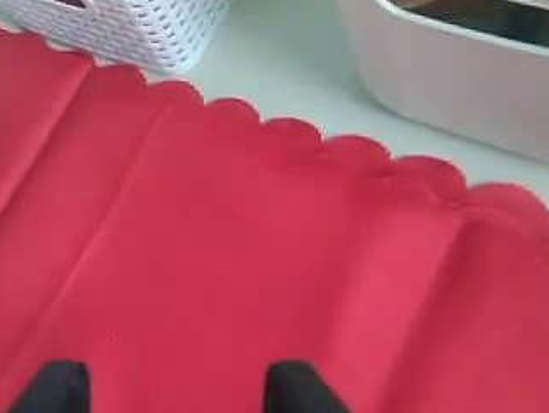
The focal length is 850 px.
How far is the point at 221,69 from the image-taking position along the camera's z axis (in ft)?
1.476

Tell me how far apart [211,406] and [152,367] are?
3.3 centimetres

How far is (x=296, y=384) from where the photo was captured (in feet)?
0.354

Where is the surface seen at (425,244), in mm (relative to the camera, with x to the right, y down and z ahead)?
(64, 16, 374)

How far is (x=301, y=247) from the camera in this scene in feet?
1.265

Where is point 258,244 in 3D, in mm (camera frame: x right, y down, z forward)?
(-8, 17, 391)

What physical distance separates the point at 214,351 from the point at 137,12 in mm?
163

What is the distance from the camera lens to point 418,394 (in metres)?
0.346

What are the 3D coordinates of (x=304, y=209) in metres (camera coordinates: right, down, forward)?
(0.014, 0.002, 0.394)

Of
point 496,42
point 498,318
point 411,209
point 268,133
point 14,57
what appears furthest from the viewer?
point 14,57

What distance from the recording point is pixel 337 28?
446 millimetres

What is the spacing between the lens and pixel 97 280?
0.399 metres

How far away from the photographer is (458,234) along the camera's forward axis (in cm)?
37.4

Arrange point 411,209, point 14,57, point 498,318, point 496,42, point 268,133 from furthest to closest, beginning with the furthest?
point 14,57
point 268,133
point 411,209
point 498,318
point 496,42

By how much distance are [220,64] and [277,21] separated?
3.9 cm

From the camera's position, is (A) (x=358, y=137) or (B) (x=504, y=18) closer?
(B) (x=504, y=18)

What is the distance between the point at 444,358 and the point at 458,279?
0.034 metres

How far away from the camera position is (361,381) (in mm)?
353

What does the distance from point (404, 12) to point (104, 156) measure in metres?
0.179

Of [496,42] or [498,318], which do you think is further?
[498,318]

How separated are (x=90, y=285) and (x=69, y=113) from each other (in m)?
0.105

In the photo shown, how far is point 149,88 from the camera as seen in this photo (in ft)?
1.460

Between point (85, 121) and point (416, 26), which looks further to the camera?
point (85, 121)
